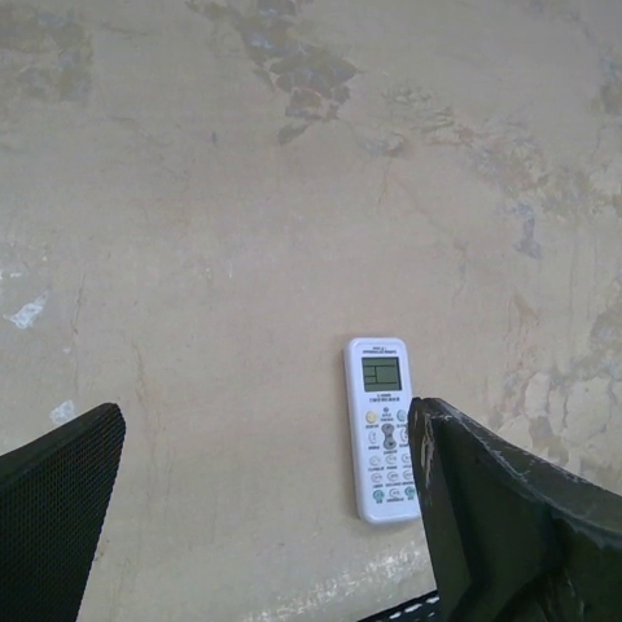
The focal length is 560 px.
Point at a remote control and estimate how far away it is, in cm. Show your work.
Location: (376, 355)
Opposite edges: (375, 338), (390, 522)
Span in pixels = sqrt((390 - 375)^2 + (522 - 338)^2) = 185 px
True span ≈ 12.9 cm
Depth = focal length * true span / span in pixels = 560 * 12.9 / 185 = 39.0 cm
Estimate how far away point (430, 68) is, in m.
0.54
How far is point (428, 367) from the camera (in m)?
0.45
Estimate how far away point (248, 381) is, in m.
0.40
